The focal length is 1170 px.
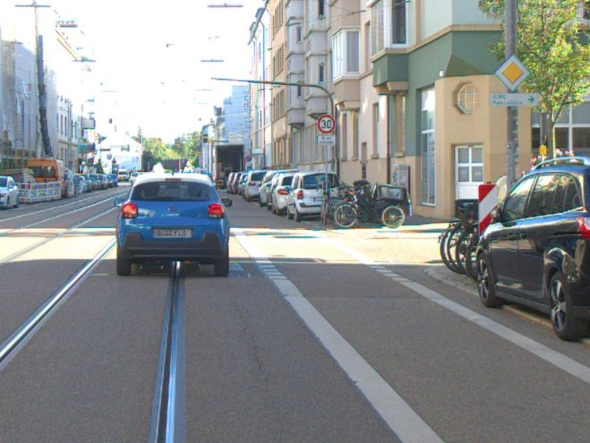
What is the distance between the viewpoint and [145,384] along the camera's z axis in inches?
334

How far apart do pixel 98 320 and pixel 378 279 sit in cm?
604

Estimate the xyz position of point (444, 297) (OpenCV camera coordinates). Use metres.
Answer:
(1.90, 0.92, 15.23)

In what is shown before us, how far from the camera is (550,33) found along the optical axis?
29687mm

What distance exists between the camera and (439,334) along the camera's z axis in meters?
11.7

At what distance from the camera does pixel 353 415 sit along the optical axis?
7.56m

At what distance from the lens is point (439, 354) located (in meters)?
10.4

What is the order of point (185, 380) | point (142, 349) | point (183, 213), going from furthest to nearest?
point (183, 213)
point (142, 349)
point (185, 380)

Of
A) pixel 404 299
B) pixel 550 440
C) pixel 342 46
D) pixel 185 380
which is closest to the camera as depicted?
pixel 550 440

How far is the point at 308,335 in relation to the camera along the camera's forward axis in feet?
36.8

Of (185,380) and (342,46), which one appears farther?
(342,46)

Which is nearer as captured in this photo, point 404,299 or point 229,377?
point 229,377

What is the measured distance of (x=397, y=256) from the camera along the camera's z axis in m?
21.9

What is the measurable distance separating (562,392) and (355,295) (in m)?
6.57

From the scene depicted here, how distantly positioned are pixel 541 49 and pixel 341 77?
21.0 meters

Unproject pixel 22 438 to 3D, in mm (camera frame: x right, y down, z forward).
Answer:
(-1597, 1209, 6811)

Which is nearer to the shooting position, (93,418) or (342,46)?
(93,418)

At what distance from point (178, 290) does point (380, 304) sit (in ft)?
9.56

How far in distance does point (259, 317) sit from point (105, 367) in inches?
137

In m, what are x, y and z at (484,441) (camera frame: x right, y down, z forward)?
(1.11, 1.23, 7.04)

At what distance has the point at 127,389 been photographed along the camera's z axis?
8337 mm

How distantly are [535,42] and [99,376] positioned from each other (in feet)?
77.6

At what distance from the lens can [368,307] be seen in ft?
45.6
